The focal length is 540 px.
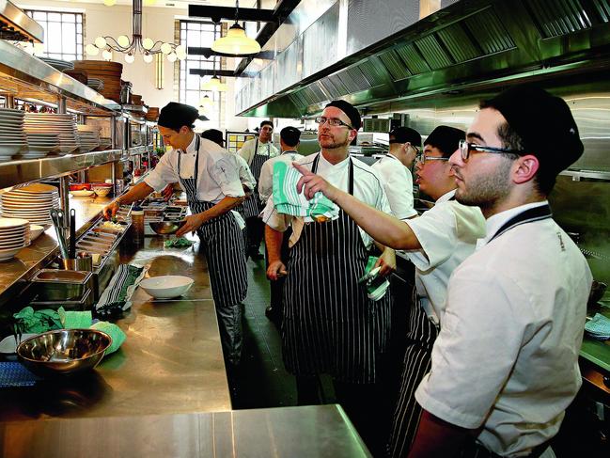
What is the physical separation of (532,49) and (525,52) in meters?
0.09

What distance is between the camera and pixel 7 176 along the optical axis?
1.57 meters

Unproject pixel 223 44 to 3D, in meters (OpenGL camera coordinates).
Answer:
(-0.69, 1.55, -4.54)

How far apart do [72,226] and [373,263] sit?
4.79 feet

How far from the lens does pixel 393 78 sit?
521 centimetres

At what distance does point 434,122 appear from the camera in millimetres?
5318

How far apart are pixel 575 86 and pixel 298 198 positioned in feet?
6.99

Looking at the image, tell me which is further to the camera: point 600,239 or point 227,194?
point 227,194

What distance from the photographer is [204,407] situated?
1592 millimetres

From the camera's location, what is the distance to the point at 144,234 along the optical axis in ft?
14.1

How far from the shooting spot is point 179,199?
662cm

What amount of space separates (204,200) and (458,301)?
294cm

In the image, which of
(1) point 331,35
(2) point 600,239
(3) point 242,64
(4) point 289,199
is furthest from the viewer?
(3) point 242,64

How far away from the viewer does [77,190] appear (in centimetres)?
494

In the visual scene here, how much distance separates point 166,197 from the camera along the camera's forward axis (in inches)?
240

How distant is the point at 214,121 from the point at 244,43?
16.3 m

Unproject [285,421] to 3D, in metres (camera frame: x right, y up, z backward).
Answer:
(-0.05, -0.48, -1.35)

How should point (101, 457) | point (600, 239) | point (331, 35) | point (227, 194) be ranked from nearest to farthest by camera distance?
point (101, 457) → point (600, 239) → point (227, 194) → point (331, 35)

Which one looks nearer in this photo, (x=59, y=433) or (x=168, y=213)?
(x=59, y=433)

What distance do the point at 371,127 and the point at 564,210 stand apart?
117 inches

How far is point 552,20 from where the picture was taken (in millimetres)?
2931

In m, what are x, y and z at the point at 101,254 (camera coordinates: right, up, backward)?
(-1.15, -0.14, -3.04)

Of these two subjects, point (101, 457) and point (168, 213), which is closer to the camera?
point (101, 457)
